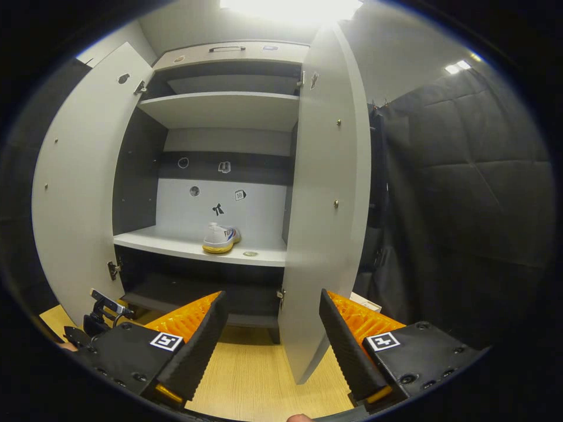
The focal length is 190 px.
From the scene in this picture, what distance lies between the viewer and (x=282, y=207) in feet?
2.223

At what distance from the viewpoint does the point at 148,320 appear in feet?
1.241

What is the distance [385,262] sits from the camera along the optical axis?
964mm

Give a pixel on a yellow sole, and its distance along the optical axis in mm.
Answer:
(216, 249), 410 mm

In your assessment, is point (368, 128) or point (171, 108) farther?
point (171, 108)

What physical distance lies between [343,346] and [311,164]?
267 mm

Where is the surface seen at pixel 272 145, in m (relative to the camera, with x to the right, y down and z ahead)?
(-0.032, -0.277, 0.654)

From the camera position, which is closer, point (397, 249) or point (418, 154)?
point (418, 154)

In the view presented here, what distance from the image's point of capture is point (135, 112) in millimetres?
347

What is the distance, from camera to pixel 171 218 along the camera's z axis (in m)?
0.631

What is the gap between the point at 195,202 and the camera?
0.637 m

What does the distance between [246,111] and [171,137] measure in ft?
1.163

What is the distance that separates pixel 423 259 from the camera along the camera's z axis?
2.224ft

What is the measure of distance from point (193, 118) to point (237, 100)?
0.209 metres

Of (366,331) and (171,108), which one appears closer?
(366,331)

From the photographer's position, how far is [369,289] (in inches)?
40.17

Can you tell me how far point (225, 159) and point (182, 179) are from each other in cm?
18.5

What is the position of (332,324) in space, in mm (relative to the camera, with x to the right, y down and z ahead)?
(35, 85, 100)
